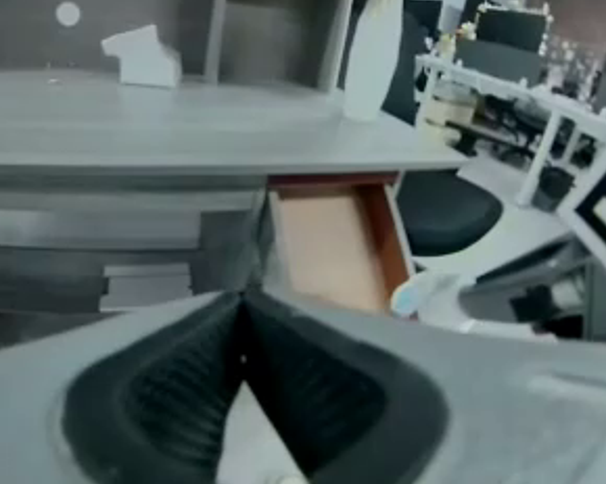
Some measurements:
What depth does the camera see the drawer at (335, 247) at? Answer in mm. Somewhere near 477 millimeters.
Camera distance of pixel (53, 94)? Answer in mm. It's roughly 326 millimeters from the lens.
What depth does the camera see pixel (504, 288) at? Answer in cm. Maybe 23.0 centimeters.
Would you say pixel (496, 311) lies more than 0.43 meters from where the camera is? No
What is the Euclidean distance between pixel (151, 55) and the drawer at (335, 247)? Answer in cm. Roughly 42.6 centimeters in a straight line.
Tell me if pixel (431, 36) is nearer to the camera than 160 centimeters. No
